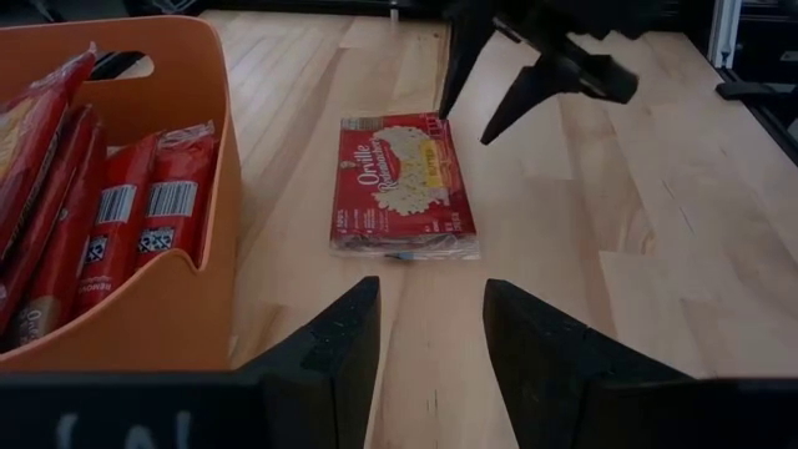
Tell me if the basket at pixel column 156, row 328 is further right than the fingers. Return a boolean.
False
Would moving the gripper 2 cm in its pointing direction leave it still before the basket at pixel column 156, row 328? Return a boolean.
True
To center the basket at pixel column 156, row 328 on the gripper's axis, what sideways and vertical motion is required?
Left 11.4 cm, then down 4.2 cm
